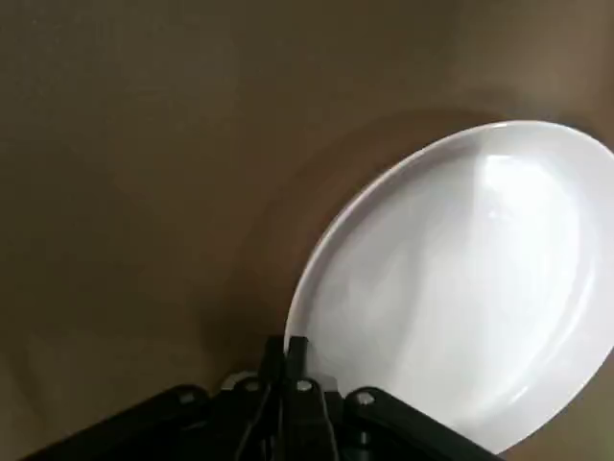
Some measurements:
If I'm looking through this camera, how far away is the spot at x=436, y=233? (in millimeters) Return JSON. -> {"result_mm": 165}
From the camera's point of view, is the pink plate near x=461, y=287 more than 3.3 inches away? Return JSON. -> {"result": true}
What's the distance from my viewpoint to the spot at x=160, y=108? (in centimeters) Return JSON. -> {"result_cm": 12.5}
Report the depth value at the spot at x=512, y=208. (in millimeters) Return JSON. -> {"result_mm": 172}
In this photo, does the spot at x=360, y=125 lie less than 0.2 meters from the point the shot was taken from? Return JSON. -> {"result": true}
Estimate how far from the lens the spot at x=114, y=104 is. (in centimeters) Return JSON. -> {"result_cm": 12.1}
